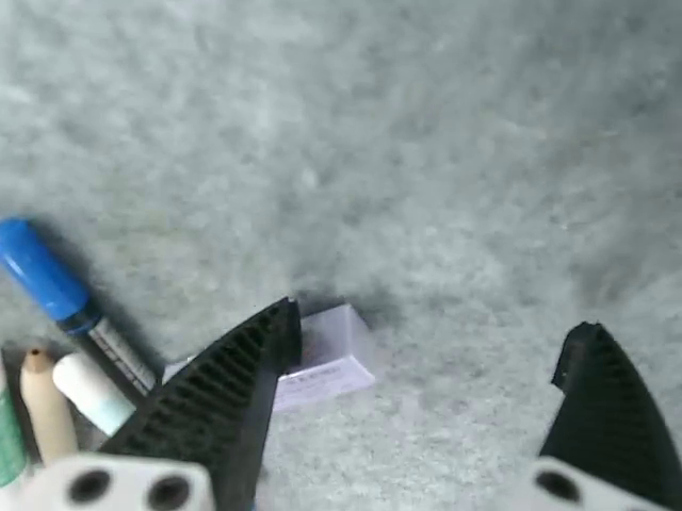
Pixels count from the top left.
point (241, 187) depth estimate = 0.103 m.
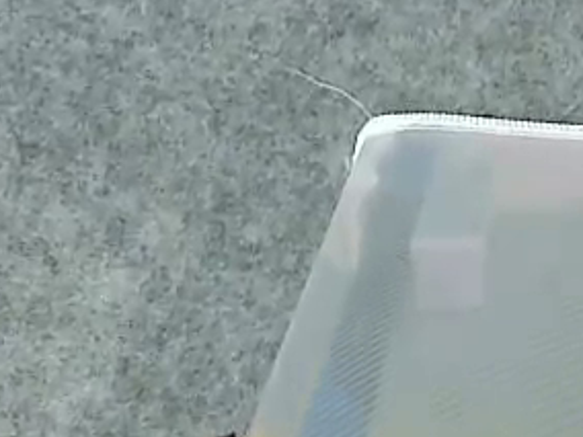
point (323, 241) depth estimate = 0.247 m.
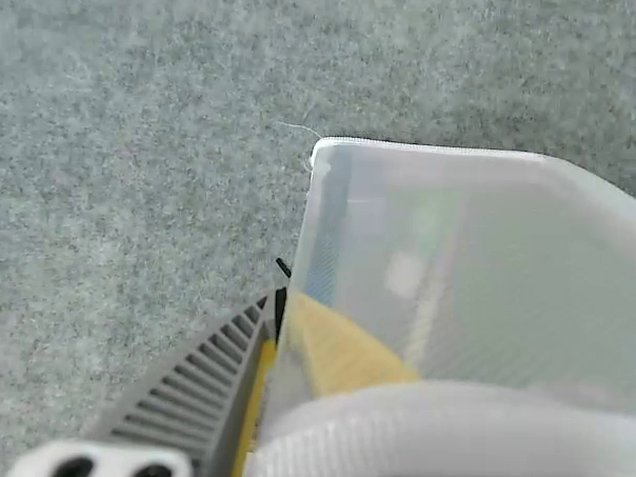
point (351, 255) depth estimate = 0.195 m.
